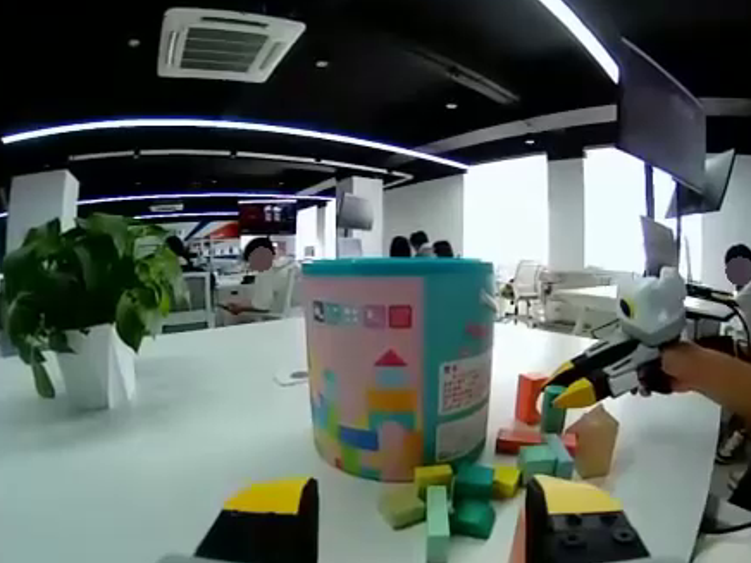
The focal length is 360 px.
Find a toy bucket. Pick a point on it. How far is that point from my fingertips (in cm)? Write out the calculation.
Where the fingertips would meet: pixel (404, 464), depth ~ 12.4 cm
Toy bucket: pixel (398, 327), depth ~ 29.1 cm
Forward = object depth - fingertip depth = 29.1 - 12.4 = 16.7 cm
Right of the fingertips ~ -0.8 cm
Down from the fingertips ~ -4.8 cm
Total distance = sqrt(forward**2 + right**2 + down**2) = sqrt(16.7**2 + (-0.8)**2 + (-4.8)**2) = 17.4 cm
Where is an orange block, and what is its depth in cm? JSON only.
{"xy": [533, 383], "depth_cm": 42.8}
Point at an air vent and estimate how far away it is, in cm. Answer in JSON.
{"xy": [207, 43], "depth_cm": 159.4}
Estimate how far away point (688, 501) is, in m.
0.24
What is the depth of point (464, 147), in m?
5.42
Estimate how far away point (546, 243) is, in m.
4.95
